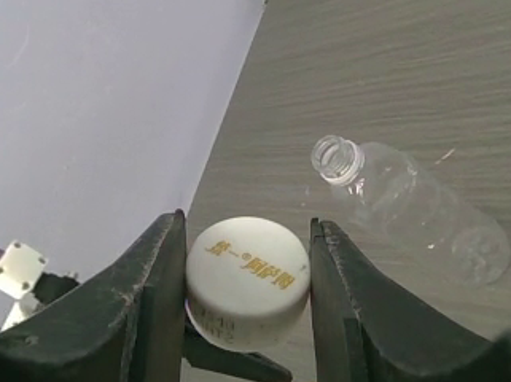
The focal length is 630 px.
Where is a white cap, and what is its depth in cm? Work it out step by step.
Pixel: (249, 266)
Opposite edges: (248, 217), (248, 350)
Size in pixels = 350 - 217 = 133 px
True size: about 3.1 cm
Depth = focal length * true size / size in pixels = 630 * 3.1 / 133 = 14.7 cm
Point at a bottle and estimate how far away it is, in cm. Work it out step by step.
Pixel: (386, 191)
Opposite edges: (390, 241), (430, 174)
Size in pixels = sqrt((430 - 390)^2 + (241 - 174)^2) = 78 px
True size: about 5.5 cm
Depth = focal length * true size / size in pixels = 630 * 5.5 / 78 = 44.4 cm
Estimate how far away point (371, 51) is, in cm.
76.0
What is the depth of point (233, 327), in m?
0.135
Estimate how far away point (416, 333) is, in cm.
8.0
